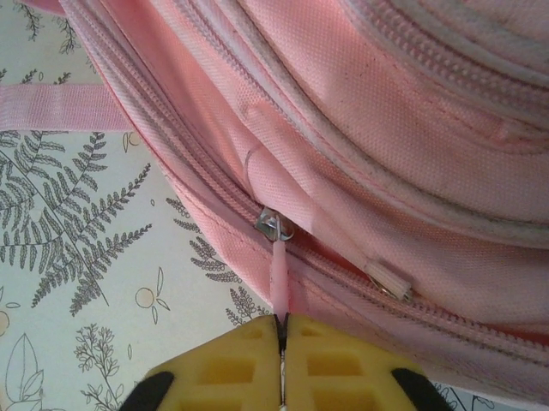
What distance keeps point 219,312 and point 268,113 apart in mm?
82

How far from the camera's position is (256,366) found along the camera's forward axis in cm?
6.7

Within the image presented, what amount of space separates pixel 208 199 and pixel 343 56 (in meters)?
0.061

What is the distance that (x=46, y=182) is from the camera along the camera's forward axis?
15.6cm

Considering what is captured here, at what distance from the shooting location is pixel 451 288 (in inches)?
3.57

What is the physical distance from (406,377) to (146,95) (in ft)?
0.354

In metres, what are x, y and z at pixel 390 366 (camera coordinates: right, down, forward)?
(0.022, 0.031, 0.064)

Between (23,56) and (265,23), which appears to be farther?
(23,56)

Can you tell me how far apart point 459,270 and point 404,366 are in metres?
0.039

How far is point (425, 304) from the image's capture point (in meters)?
0.098

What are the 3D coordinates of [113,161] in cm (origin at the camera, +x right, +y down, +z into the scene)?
(-7.6, -2.0, 15.5)

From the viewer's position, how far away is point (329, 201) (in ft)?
0.307

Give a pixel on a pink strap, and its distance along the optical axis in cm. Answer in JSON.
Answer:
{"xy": [56, 107], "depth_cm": 16.6}

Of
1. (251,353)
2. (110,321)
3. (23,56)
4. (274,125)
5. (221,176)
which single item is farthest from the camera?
(23,56)

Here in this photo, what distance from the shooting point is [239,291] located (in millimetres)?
134

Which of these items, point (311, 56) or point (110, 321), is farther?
point (110, 321)

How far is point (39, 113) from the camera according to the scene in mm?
166

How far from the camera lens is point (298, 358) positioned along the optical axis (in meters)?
0.068
